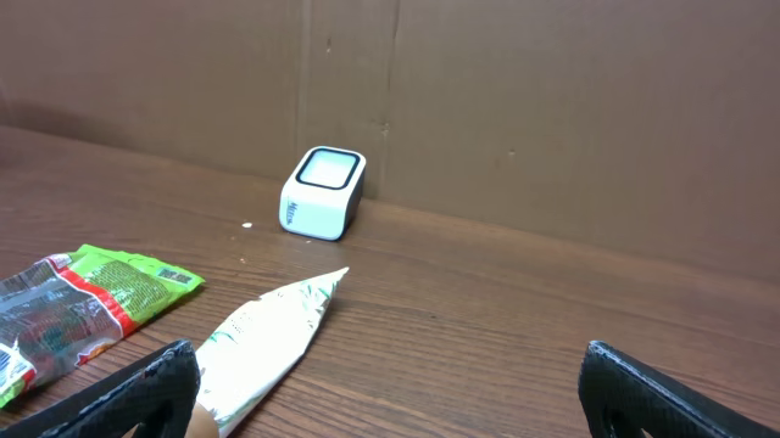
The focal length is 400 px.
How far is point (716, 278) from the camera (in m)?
0.556
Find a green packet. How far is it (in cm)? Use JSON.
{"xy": [93, 291], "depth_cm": 32.8}
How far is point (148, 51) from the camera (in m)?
0.676
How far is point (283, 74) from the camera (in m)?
0.631
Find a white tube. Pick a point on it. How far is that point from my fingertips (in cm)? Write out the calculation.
Where the fingertips would meet: pixel (385, 362), depth ≈ 9.5 cm
White tube: pixel (250, 352), depth ≈ 28.9 cm
Ahead = object depth - fingertip depth = 28.9 - 9.5 = 19.4 cm
Right of the fingertips ≈ -9.9 cm
Down from the fingertips ≈ 6.4 cm
Total distance = √(ahead² + right² + down²) = √(19.4² + (-9.9)² + 6.4²) = 22.7 cm
